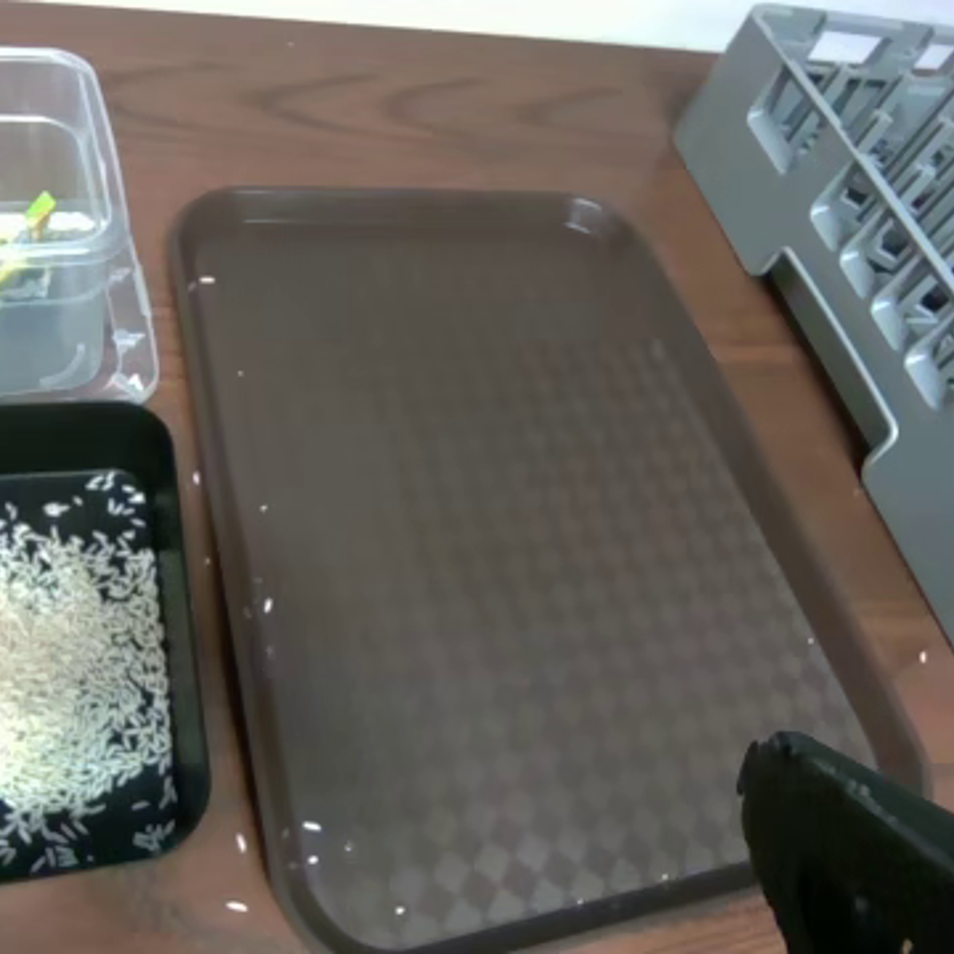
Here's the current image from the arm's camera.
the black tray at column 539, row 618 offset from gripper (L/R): 8.5 centimeters right
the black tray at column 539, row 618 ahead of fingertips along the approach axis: 25.6 centimeters
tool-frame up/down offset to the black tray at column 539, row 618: 15.9 centimeters down
